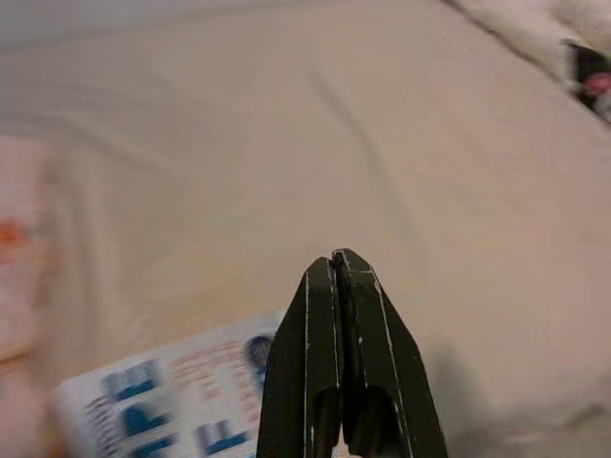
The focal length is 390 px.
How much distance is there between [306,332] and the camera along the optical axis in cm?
7.4

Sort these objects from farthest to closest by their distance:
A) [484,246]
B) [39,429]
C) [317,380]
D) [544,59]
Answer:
[544,59], [484,246], [39,429], [317,380]

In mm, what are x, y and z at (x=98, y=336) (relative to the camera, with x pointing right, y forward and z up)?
(-221, 411, -112)

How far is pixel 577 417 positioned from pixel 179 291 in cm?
41.8

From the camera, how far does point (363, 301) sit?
79 mm

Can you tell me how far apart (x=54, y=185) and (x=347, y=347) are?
581 millimetres

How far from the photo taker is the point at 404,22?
79.0 cm

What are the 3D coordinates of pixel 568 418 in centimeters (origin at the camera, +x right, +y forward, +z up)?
(24.7, 37.2, -18.0)

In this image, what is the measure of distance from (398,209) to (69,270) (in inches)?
15.55

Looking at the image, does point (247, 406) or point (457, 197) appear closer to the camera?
point (247, 406)

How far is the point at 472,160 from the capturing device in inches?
21.04

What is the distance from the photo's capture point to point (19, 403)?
1.045 ft

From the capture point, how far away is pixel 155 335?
1.342 ft

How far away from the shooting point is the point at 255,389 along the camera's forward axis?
13.68 inches

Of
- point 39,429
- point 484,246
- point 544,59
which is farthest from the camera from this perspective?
point 544,59

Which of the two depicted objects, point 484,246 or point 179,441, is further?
point 484,246

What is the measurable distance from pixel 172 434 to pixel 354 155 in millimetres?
384

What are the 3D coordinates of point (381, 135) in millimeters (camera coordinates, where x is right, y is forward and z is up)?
(103, 554, 132)

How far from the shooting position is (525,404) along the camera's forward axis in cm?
36.8

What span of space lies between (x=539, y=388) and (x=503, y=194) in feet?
0.78

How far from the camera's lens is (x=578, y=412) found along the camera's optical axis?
37.4cm

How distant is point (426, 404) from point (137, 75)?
32.33 inches

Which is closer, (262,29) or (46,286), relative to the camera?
(46,286)
